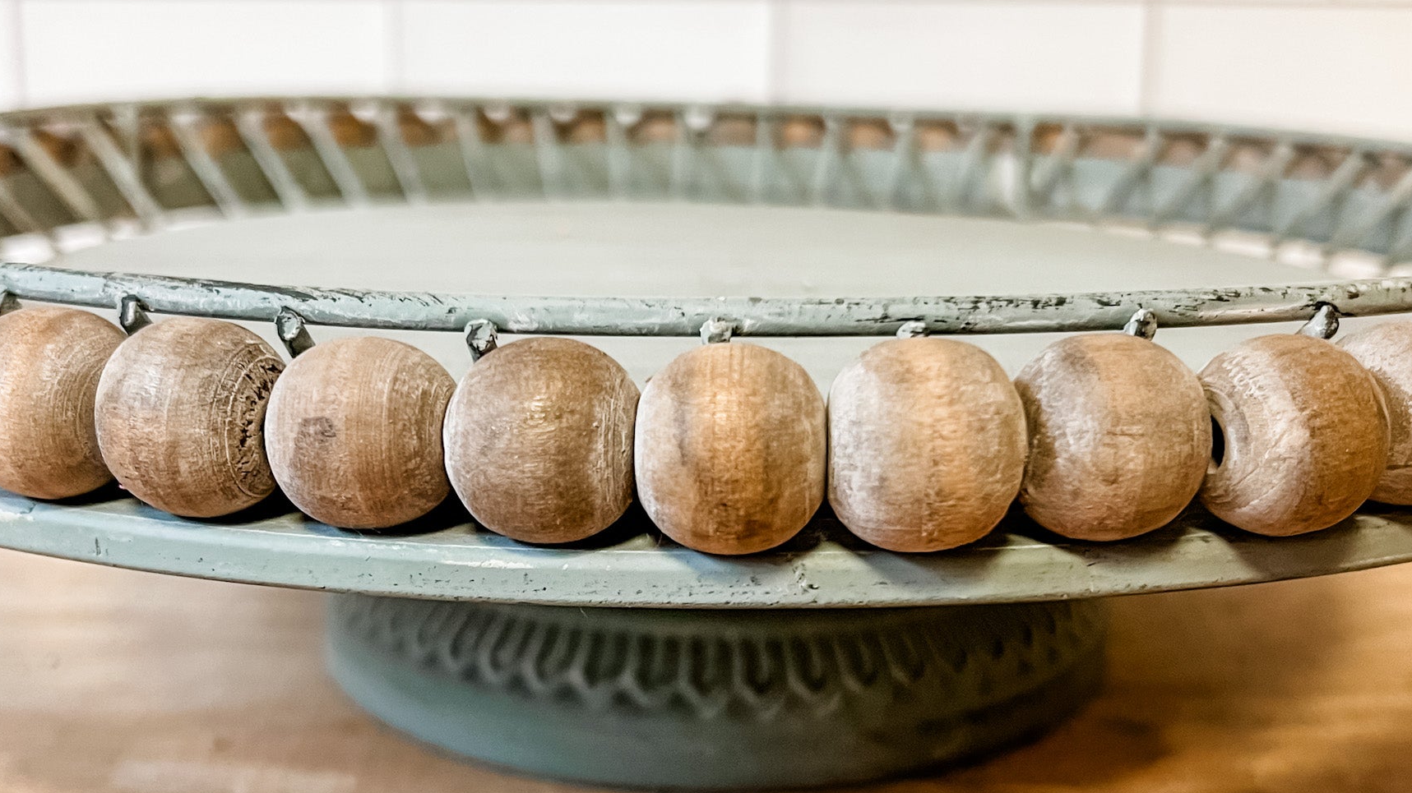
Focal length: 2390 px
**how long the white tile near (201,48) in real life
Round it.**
Maybe 15 centimeters.

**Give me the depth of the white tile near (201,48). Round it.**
It's 98 centimeters away.

